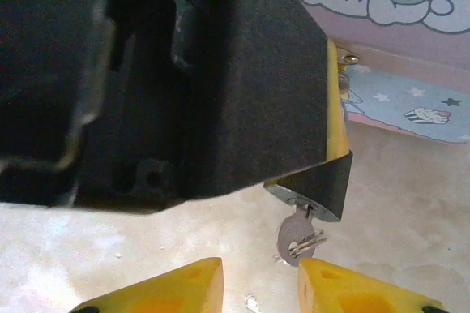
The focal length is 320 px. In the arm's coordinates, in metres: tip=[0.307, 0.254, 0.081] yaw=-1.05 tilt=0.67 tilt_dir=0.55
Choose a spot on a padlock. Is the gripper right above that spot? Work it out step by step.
Padlock: pixel (306, 197)
Going straight down, the gripper lands at: (263, 252)
Gap right in the image ≈ 0.015 m
Gap up in the image ≈ 0.022 m
Image right, in the arm's axes = (cos(yaw), sin(yaw)) = (cos(-1.05), sin(-1.05)) = (0.498, -0.867)
Image up, in the arm's axes = (-sin(yaw), cos(yaw)) = (0.867, 0.498)
Move = gap right × image right + gap up × image up = 0.015 × (0.498, -0.867) + 0.022 × (0.867, 0.498) = (0.027, -0.002) m
Goal = tip + move = (0.307, 0.254) + (0.027, -0.002) = (0.334, 0.252) m
Distance to move = √(0.027² + (-0.002)²) = 0.027 m
Lined up (within 0.02 m)? 0.027 ≥ 0.02, so no
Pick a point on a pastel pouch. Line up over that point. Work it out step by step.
Pastel pouch: pixel (421, 85)
Going straight down, the gripper lands at: (263, 252)
Gap right in the image ≈ 0.062 m
Gap up in the image ≈ 0.065 m
Image right, in the arm's axes = (cos(yaw), sin(yaw)) = (cos(-1.05), sin(-1.05)) = (0.498, -0.867)
Image up, in the arm's axes = (-sin(yaw), cos(yaw)) = (0.867, 0.498)
Move = gap right × image right + gap up × image up = 0.062 × (0.498, -0.867) + 0.065 × (0.867, 0.498) = (0.087, -0.021) m
Goal = tip + move = (0.307, 0.254) + (0.087, -0.021) = (0.394, 0.233) m
Distance to move = √(0.087² + (-0.021)²) = 0.089 m
Lined up before the move (within 0.02 m)? 0.089 ≥ 0.02, so no
